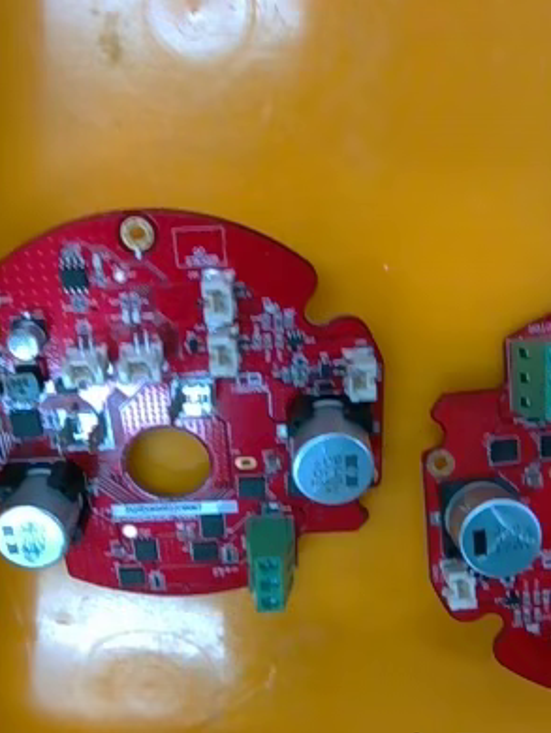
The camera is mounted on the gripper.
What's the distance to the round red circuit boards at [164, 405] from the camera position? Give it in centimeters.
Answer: 15.1 centimeters.
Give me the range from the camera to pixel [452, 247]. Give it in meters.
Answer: 0.154 meters.
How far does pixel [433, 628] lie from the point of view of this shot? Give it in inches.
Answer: 7.0 inches.
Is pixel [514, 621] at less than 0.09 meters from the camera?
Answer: No.
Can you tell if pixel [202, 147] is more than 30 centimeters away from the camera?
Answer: No.
